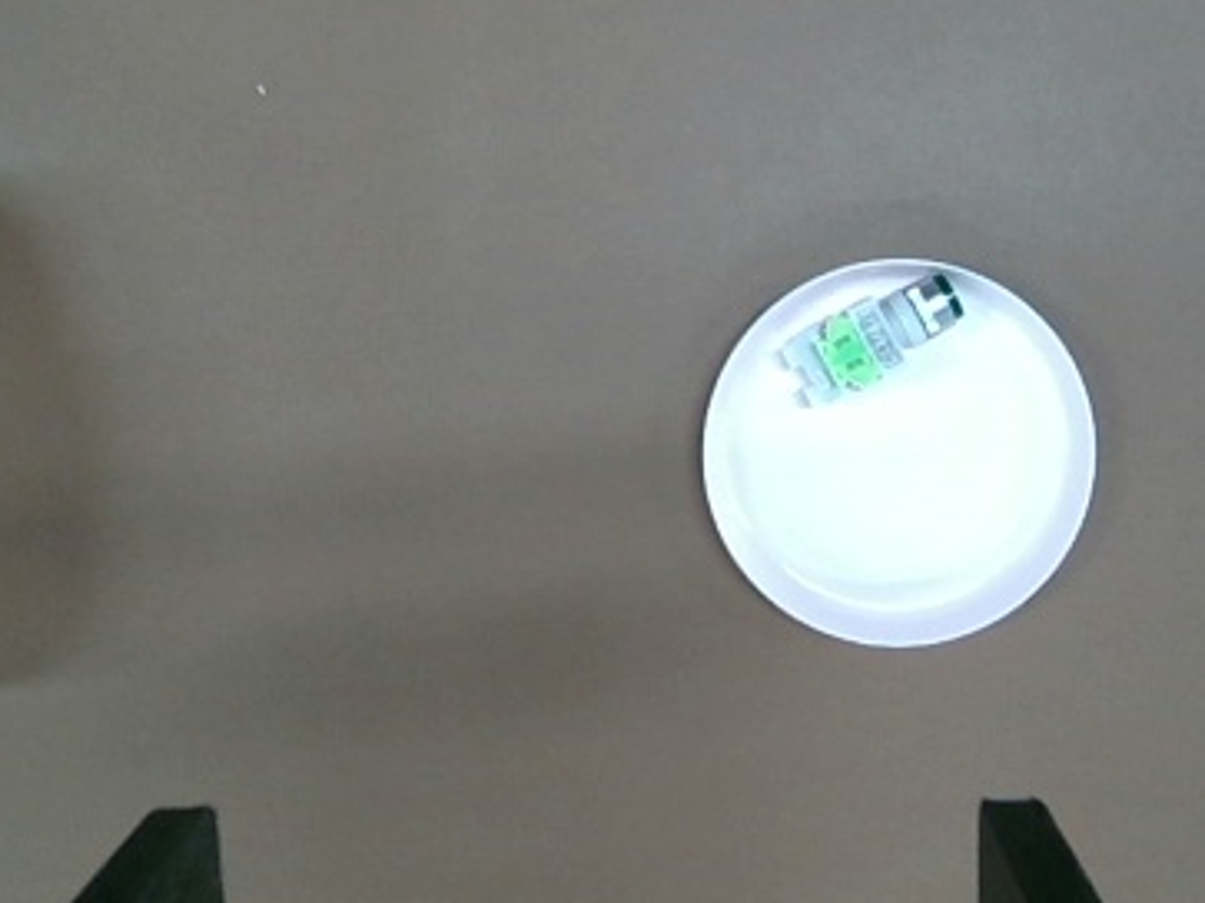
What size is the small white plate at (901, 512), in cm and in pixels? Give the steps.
Actual span ~ 18.5 cm
Opposite edges: (705, 453), (1093, 453)
Apparent span = 1093 - 705 = 388 px
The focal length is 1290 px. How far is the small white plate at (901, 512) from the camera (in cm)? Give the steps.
Distance from the camera = focal length * actual span / apparent span = 1290 * 18.5 / 388 = 61.5 cm
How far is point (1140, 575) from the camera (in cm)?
62.3
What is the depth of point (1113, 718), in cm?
62.8
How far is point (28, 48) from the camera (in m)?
0.63
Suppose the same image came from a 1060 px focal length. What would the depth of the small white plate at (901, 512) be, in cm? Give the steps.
Distance from the camera = focal length * actual span / apparent span = 1060 * 18.5 / 388 = 50.5 cm
